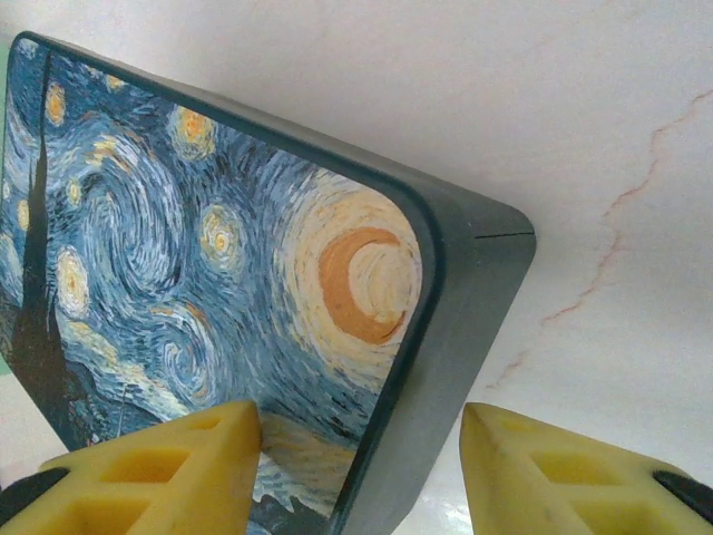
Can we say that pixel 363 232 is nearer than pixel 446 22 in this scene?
Yes

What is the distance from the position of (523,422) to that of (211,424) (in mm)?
58

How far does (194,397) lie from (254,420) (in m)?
0.023

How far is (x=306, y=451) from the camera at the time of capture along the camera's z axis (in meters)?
0.086

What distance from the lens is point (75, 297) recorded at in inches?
5.24

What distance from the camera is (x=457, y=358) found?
3.92 inches

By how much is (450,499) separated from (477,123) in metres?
0.127

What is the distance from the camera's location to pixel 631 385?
0.118 meters

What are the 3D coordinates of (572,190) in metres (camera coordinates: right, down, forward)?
(0.062, -0.021, 0.123)

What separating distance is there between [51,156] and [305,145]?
100 millimetres

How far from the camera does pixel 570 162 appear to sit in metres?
0.122

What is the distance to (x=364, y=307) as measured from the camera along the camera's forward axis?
75mm

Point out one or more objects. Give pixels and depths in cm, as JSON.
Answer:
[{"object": "tin", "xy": [212, 256], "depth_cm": 9.6}]

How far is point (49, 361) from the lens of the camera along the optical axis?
149 mm

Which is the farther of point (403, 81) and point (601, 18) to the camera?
point (403, 81)

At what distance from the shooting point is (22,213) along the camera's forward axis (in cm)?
14.8

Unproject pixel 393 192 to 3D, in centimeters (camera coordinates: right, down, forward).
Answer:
(0.7, -1.2, 7.0)

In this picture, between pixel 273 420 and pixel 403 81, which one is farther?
pixel 403 81
